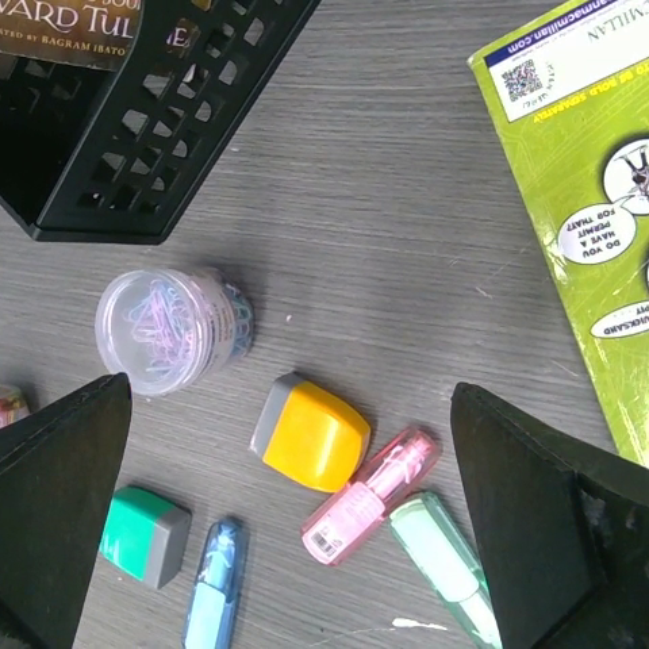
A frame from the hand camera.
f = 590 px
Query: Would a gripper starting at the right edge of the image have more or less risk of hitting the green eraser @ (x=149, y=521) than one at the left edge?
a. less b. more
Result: a
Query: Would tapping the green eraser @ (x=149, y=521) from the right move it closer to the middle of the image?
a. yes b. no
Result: b
